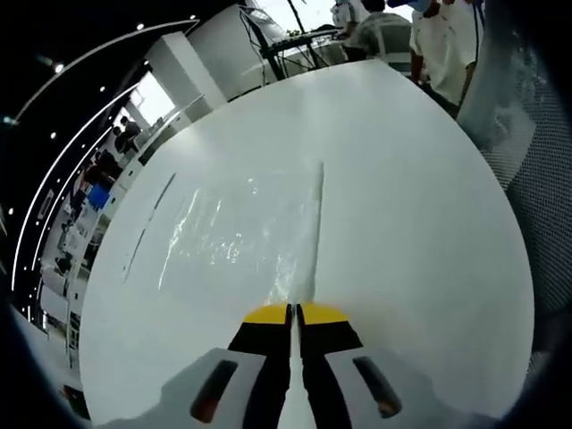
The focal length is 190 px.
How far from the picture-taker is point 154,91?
10.262 feet

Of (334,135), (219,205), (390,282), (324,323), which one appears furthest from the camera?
(219,205)

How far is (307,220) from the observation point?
6.89 inches

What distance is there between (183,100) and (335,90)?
15.109 ft

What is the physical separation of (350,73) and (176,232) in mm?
553

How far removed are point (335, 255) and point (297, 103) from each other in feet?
1.23

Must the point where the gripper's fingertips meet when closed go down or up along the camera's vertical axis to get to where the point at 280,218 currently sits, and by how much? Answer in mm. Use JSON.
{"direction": "up", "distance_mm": 47}

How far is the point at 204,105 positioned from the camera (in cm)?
340.6

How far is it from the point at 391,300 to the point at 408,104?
27.3 cm

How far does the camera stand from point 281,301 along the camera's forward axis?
0.14 m

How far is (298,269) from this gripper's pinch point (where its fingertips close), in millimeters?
28

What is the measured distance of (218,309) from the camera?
0.544 ft

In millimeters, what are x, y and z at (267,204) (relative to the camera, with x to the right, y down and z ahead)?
(-27, -12, 210)

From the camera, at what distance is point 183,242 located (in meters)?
0.27

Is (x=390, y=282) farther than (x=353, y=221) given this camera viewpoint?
No

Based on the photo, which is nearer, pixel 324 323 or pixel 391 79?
pixel 324 323

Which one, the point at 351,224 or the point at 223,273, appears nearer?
the point at 351,224

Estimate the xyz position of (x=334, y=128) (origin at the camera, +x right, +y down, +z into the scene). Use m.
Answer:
(0.063, -0.126, 0.250)

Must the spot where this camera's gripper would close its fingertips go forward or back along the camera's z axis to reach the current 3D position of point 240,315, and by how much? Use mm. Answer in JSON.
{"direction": "forward", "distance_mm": 28}

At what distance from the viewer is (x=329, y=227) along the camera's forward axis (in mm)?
164

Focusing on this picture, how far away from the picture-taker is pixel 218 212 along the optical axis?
0.26 metres

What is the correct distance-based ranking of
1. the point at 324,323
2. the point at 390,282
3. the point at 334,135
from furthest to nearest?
the point at 334,135, the point at 390,282, the point at 324,323

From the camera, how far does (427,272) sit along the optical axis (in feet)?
0.34

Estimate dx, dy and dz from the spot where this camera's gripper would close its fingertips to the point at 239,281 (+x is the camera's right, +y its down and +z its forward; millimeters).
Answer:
(-47, 13, 47)

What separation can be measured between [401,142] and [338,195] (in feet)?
0.34

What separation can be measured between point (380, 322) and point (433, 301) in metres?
0.04

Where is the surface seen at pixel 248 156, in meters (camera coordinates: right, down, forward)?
(-0.078, -0.104, 0.320)
